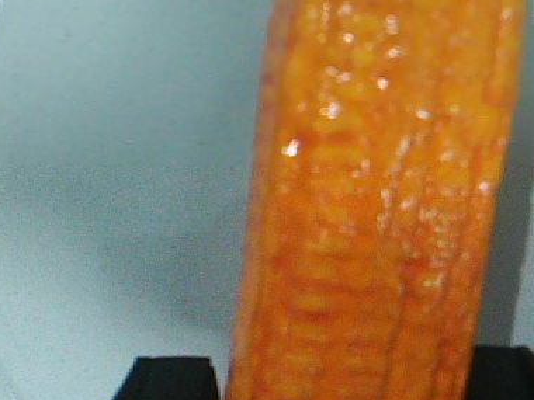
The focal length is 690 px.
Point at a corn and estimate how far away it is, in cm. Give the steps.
Pixel: (391, 80)
Endpoints: (248, 221), (488, 249)
Size in pixels = √((488 − 248)² + (249 − 221)²) = 242 px
True size ≈ 3.3 cm
Distance = focal length × true size / size in pixels = 690 × 3.3 / 242 = 9.4 cm
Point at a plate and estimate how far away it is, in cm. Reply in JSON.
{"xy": [65, 45], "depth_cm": 15.1}
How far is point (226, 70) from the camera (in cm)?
14.1
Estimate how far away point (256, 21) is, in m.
0.138
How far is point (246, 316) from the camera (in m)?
0.097
